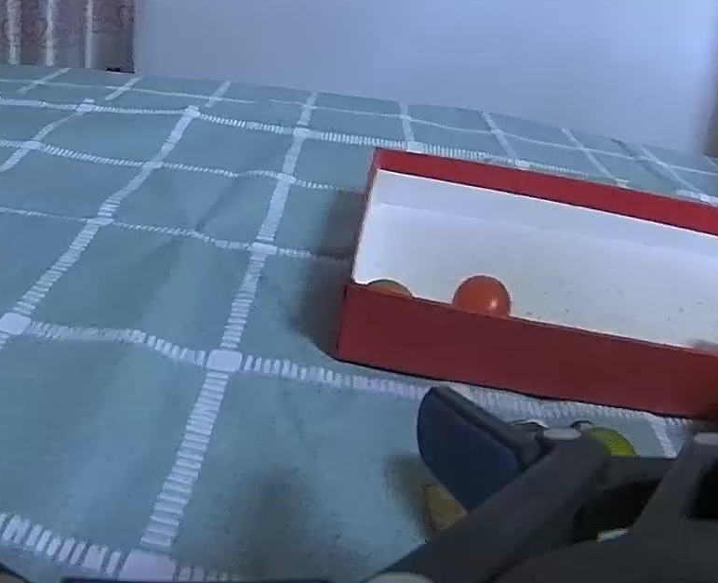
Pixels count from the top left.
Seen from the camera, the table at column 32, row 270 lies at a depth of 29.1 cm.
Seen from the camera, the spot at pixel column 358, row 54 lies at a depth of 118.8 cm.
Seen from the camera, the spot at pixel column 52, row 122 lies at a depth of 48.3 cm.
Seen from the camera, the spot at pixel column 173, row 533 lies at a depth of 18.1 cm.
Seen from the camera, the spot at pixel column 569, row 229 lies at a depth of 42.2 cm.
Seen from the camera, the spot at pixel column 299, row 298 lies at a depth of 30.9 cm.
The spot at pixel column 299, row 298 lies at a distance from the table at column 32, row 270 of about 12.3 cm.
